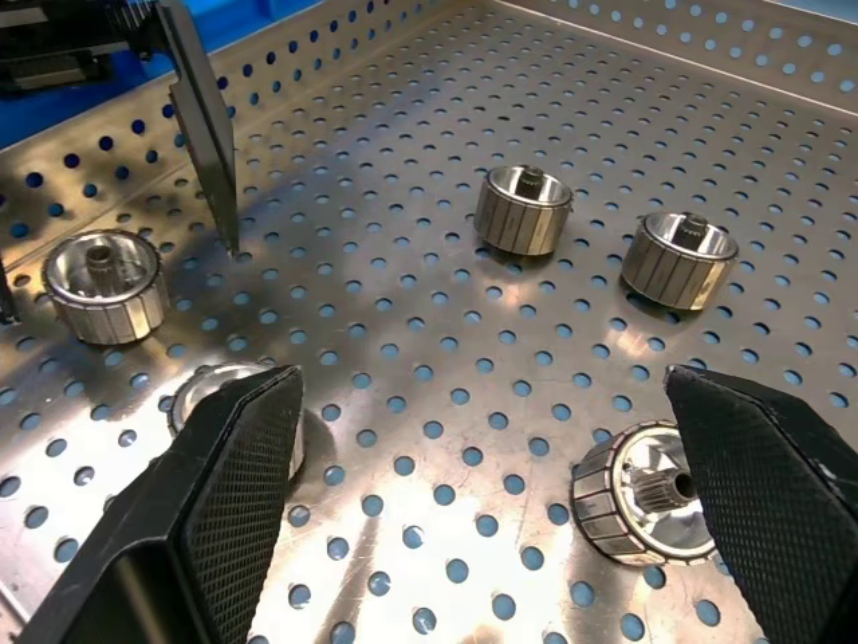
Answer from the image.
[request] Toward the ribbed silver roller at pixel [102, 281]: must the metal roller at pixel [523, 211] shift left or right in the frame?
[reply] left
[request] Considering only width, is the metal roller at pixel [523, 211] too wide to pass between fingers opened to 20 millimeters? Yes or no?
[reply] yes
